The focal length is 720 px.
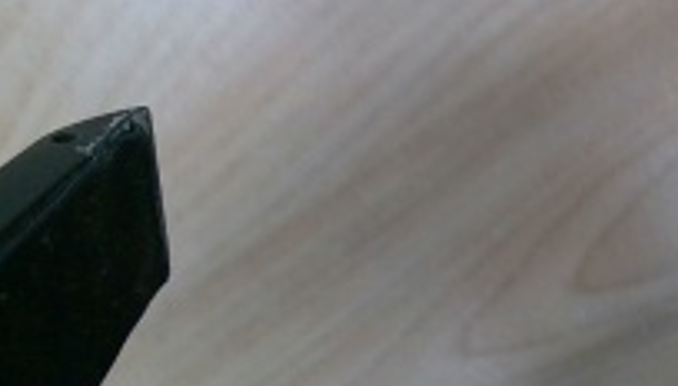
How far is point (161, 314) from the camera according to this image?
0.17 m

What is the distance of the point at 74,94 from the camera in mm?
154

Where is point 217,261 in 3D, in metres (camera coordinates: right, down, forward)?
(-0.025, 0.014, 0.160)

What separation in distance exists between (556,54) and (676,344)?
0.07m

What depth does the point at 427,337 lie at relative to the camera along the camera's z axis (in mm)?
155

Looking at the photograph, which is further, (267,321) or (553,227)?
(267,321)

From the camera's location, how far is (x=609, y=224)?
5.44 inches

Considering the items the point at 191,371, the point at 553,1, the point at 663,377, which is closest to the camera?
the point at 553,1

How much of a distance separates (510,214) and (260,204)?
51mm

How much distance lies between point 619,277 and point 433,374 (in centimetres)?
4.5

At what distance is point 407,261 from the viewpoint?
0.493 feet

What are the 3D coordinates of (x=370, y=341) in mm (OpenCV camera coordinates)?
(7, 31, 158)

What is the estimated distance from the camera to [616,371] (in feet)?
0.49

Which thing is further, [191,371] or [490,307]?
[191,371]

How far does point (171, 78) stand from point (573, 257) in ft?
0.29

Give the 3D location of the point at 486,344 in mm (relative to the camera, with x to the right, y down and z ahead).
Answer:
(31, 32, 153)

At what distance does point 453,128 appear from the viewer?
139 mm

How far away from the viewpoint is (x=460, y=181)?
0.14 meters

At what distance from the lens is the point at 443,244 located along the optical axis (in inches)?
5.80

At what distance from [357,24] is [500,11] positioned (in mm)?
27

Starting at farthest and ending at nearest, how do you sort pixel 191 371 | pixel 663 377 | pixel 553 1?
pixel 191 371 → pixel 663 377 → pixel 553 1

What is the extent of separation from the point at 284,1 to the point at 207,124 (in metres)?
0.03

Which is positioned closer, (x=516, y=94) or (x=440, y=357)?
(x=516, y=94)
